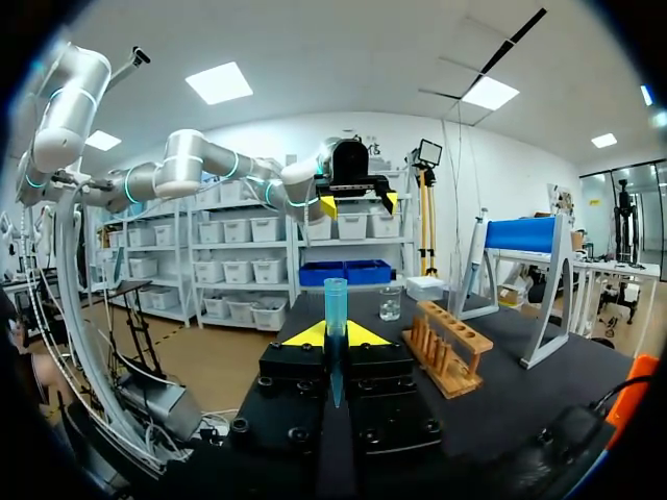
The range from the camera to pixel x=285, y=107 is 7.7 feet.
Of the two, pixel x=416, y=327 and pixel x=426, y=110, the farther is pixel x=426, y=110.
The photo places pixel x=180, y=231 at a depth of 7.3 feet.
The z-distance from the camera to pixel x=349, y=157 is 1.2 feet.
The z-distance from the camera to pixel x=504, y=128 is 7.8 feet.
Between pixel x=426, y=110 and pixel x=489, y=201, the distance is 5.1 feet.
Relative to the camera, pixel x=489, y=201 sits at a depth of 8.5 feet.
